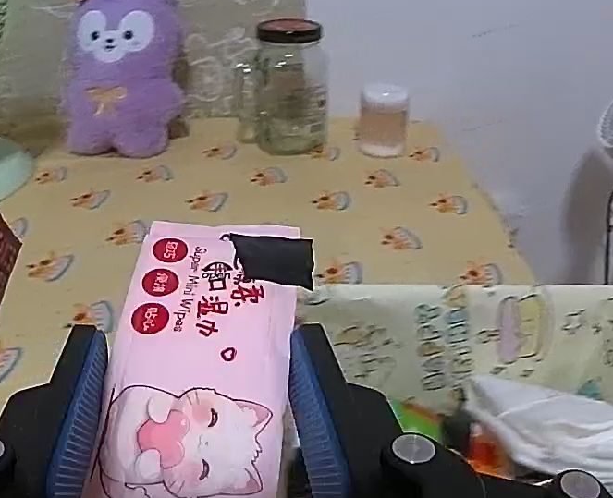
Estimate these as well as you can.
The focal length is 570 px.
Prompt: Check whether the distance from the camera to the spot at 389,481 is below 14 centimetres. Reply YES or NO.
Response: YES

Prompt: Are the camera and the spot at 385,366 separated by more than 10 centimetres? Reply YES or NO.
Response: YES

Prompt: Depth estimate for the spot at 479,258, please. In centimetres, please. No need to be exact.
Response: Approximately 48 centimetres

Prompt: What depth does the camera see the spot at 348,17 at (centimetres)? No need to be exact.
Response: Approximately 67 centimetres

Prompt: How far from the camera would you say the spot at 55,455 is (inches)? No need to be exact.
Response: Approximately 3 inches

